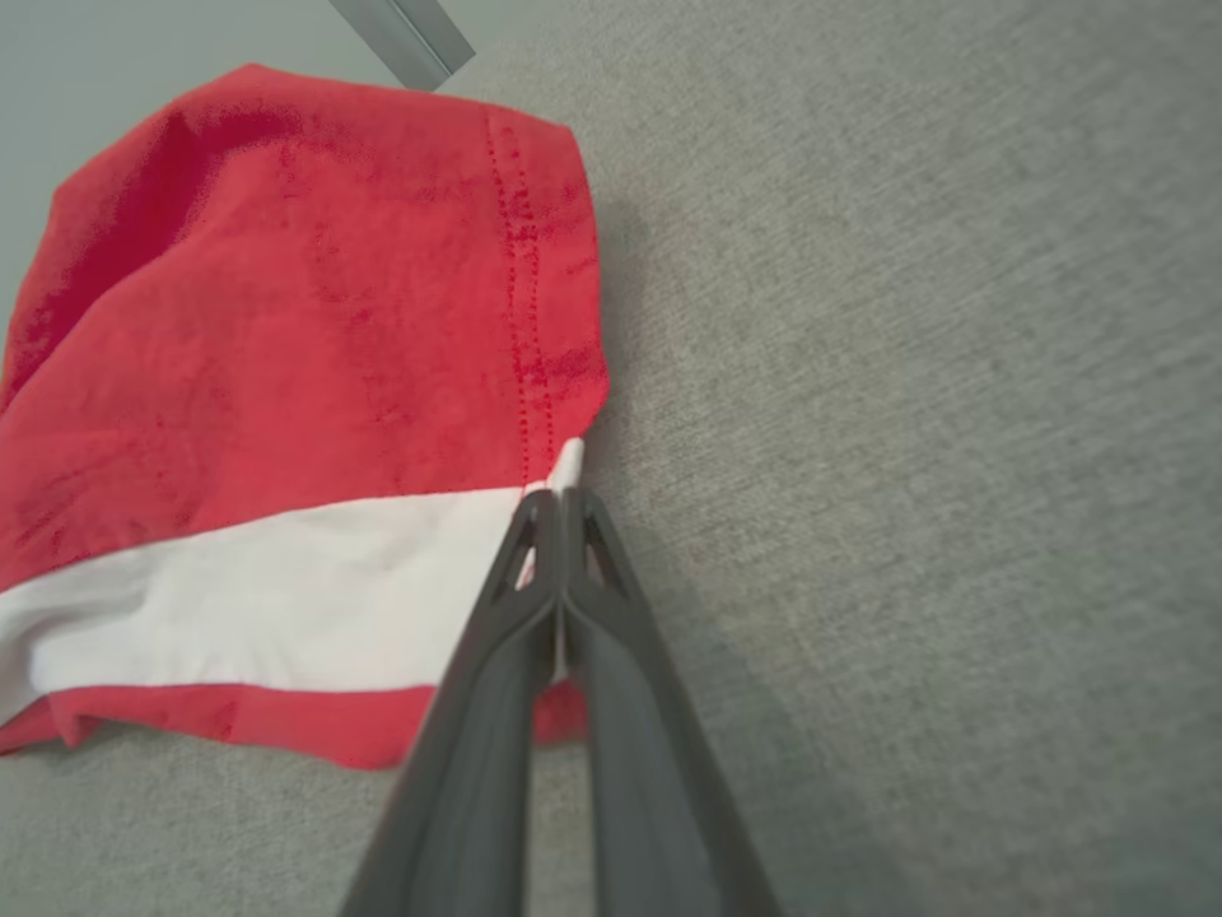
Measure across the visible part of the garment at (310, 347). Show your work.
Actual size ≈ 15.3 cm
Edges: (194, 732), (389, 90)
Apparent size = sqrt((389 - 194)^2 + (732 - 90)^2) = 671 px
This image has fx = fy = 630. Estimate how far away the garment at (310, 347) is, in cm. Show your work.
Depth = focal length * actual size / apparent size = 630 * 15.3 / 671 = 14.4 cm
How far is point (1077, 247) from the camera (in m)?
0.09
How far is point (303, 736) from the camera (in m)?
0.13
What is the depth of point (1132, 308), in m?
0.08
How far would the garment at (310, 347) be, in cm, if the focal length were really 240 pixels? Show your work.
Depth = focal length * actual size / apparent size = 240 * 15.3 / 671 = 5.5 cm
